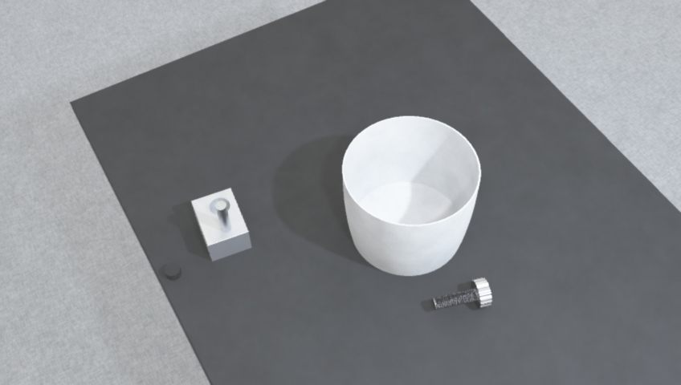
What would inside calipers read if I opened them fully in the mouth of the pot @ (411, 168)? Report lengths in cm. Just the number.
17.2
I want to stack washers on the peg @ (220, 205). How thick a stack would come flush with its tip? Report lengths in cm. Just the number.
5.4
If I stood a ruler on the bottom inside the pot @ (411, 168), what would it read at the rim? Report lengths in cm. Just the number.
13.4
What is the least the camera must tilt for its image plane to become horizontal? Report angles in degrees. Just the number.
36
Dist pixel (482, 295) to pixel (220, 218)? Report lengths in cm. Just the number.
35.4
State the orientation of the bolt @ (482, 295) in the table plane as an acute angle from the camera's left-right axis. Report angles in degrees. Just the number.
13
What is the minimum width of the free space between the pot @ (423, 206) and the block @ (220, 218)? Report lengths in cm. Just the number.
13.4
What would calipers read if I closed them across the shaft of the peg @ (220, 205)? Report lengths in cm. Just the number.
1.4
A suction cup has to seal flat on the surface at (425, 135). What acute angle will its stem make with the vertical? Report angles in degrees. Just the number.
89
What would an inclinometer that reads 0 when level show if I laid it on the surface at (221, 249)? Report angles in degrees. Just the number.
90
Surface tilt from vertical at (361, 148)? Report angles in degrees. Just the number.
1
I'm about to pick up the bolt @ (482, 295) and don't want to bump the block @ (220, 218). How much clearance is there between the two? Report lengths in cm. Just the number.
26.0
